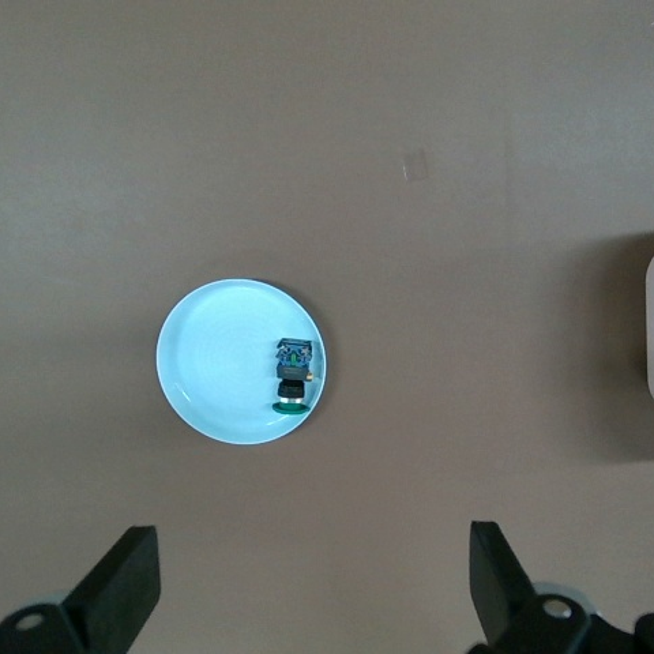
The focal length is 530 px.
Q1. From the end effector's own viewpoint, up or down to point at the light blue plate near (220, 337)?
A1. up

Q2. Is the light blue plate to the gripper's left or to its right?
A2. left

Q3. Would a 0.2 meters advance of the TCP along its approach vector fall short of the light blue plate? Write 1 for yes and 0 for no.
A3. 1

